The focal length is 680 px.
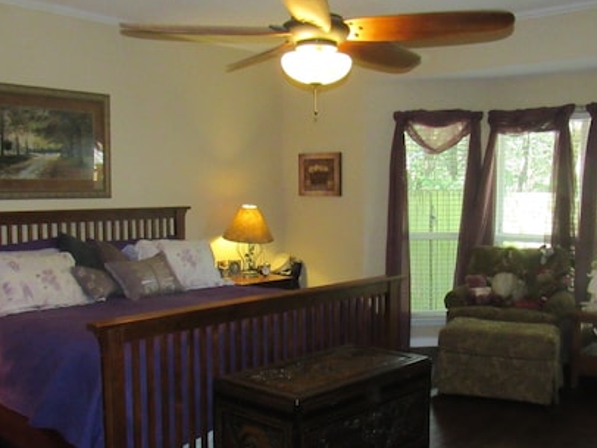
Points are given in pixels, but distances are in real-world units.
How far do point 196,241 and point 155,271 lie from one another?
624mm

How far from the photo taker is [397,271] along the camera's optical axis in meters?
5.62

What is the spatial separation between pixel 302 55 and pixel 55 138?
2.58 metres

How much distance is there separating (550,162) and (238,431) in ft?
12.2

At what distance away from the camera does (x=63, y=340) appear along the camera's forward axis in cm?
308

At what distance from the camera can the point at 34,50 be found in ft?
14.8

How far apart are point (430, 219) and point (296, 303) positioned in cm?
273

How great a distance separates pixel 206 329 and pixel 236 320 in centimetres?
15

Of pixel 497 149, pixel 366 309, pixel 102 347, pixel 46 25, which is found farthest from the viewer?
pixel 497 149

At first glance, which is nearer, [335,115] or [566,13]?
[566,13]

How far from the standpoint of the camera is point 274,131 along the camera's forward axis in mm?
6134

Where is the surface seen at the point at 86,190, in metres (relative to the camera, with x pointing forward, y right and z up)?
(4.81, -1.50, 0.24)

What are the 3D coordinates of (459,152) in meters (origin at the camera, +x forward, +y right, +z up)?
(5.75, 1.36, 0.61)

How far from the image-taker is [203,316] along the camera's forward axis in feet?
9.78

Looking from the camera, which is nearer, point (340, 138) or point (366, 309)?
point (366, 309)

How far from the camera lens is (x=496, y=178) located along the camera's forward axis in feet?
18.6

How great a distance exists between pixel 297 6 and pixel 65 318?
2.04 metres

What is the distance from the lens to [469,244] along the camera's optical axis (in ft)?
18.4

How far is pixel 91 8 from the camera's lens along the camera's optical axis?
181 inches

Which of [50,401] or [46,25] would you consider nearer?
[50,401]

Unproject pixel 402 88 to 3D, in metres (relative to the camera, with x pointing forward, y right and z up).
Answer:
(5.71, 0.87, 1.13)

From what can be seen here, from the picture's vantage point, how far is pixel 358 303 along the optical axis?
379 cm

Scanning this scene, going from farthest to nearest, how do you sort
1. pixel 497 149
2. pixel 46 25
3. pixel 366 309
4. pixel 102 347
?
1. pixel 497 149
2. pixel 46 25
3. pixel 366 309
4. pixel 102 347
